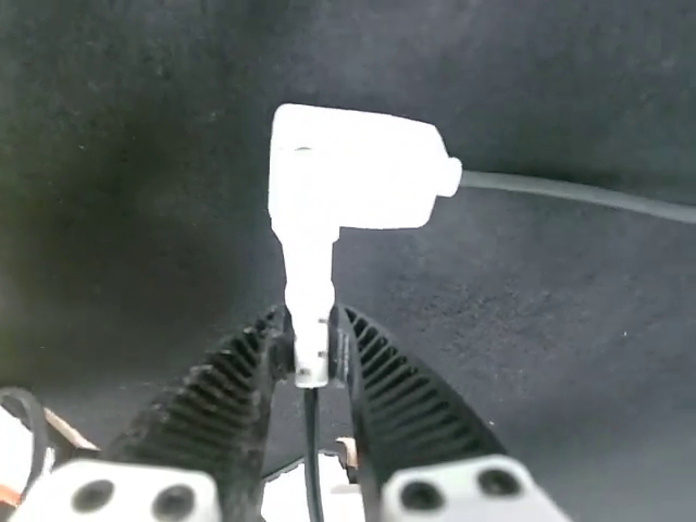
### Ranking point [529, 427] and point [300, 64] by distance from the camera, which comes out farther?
point [529, 427]

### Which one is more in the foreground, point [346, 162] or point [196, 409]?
point [196, 409]

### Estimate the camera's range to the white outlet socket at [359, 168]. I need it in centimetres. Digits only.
13.1

